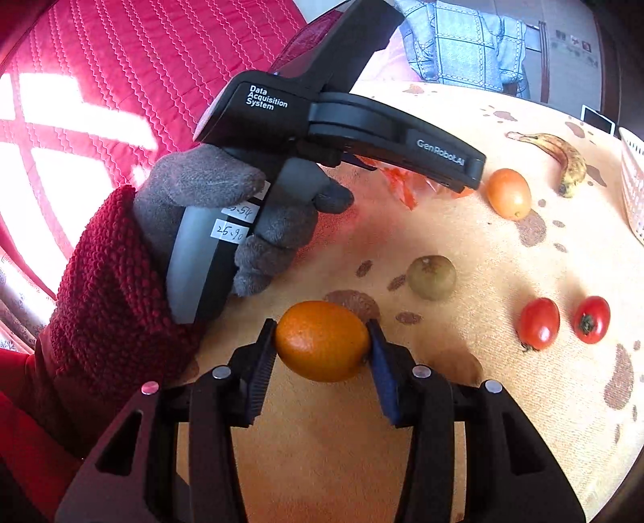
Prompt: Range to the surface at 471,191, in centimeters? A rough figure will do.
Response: approx. 17 centimeters

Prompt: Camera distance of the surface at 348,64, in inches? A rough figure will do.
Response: approx. 3 inches

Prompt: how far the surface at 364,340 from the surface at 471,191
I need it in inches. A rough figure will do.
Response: approx. 6 inches

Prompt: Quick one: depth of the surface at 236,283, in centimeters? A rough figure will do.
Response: approx. 13 centimeters

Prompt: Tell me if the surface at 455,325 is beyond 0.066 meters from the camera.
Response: yes

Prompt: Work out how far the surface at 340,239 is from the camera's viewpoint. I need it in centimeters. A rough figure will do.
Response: approx. 19 centimeters

